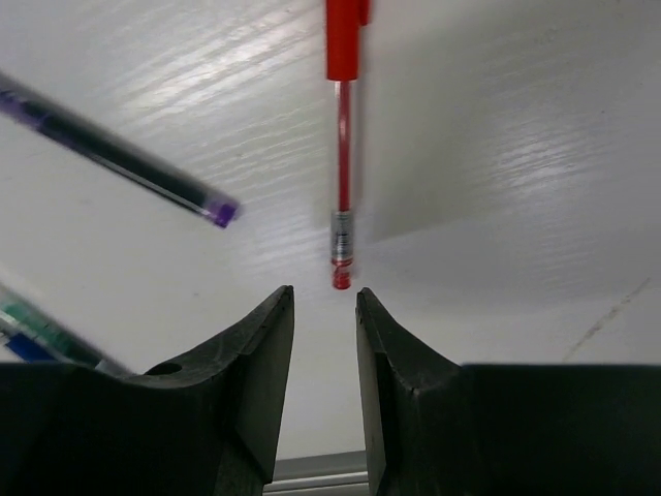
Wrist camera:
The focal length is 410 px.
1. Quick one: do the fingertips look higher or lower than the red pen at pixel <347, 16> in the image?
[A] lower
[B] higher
[A]
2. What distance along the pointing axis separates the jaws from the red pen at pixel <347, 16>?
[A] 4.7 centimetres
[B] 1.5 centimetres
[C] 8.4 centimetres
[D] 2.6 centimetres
[A]
